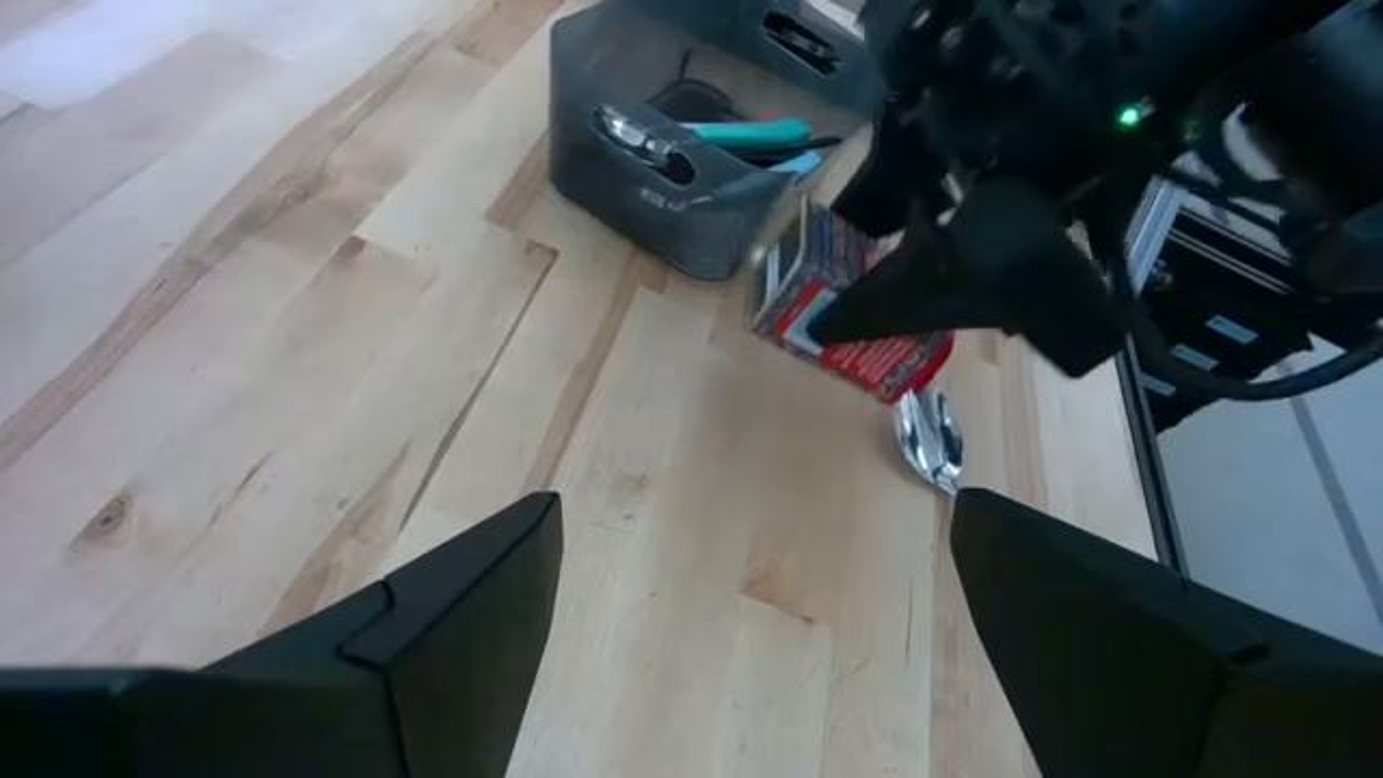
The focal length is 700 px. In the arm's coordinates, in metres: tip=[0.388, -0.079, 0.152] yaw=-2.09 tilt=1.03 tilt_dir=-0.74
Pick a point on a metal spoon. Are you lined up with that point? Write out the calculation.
Metal spoon: at (923, 422)
Spot straight below the gripper: (561, 729)
Offset right in the image ≈ 0.168 m
Offset up in the image ≈ 0.156 m
Image right, in the arm's axes = (cos(yaw), sin(yaw)) = (cos(-2.09), sin(-2.09)) = (-0.496, -0.868)
Image up, in the arm's axes = (-sin(yaw), cos(yaw)) = (0.868, -0.496)
Move = offset right × image right + offset up × image up = 0.168 × (-0.496, -0.868) + 0.156 × (0.868, -0.496) = (0.052, -0.223) m
Goal = tip + move = (0.388, -0.079) + (0.052, -0.223) = (0.440, -0.302) m
Length of the move = √(0.052² + (-0.223)²) = 0.229 m
Lined up (within 0.02 m)? 0.229 ≥ 0.02, so no
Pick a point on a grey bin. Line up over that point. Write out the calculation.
Grey bin: at (675, 61)
Spot straight below the gripper: (561, 729)
Offset right in the image ≈ 0.025 m
Offset up in the image ≈ 0.420 m
Image right, in the arm's axes = (cos(yaw), sin(yaw)) = (cos(-2.09), sin(-2.09)) = (-0.496, -0.868)
Image up, in the arm's axes = (-sin(yaw), cos(yaw)) = (0.868, -0.496)
Move = offset right × image right + offset up × image up = 0.025 × (-0.496, -0.868) + 0.420 × (0.868, -0.496) = (0.352, -0.230) m
Goal = tip + move = (0.388, -0.079) + (0.352, -0.230) = (0.740, -0.309) m
Length of the move = √(0.352² + (-0.230)²) = 0.420 m
Lined up to begin with (within 0.02 m)? 0.420 ≥ 0.02, so no
